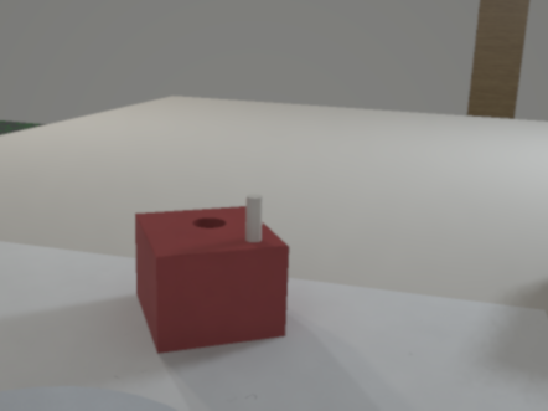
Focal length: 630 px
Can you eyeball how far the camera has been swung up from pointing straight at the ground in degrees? approximately 74°
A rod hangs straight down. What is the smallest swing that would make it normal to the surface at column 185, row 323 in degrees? approximately 90°
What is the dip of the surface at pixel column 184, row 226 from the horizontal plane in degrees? approximately 0°
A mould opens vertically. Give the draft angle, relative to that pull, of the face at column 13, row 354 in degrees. approximately 90°
